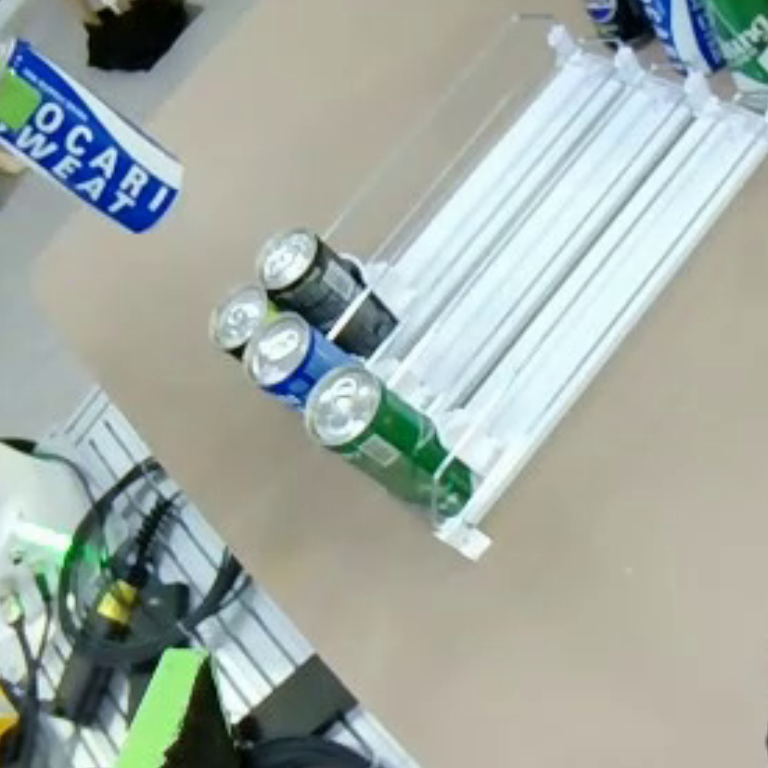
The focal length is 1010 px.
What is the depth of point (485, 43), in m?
0.906
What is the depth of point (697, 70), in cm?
74.2
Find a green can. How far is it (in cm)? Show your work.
Pixel: (357, 418)
Endpoints: (367, 474), (418, 411)
Span in the image = √((418 − 367)² + (474 − 411)²) = 81 px
Actual span ≈ 4.8 cm
Distance from the camera = focal length × actual span ÷ span in the image = 1010 × 4.8 ÷ 81 = 59.9 cm
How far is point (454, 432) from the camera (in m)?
0.708
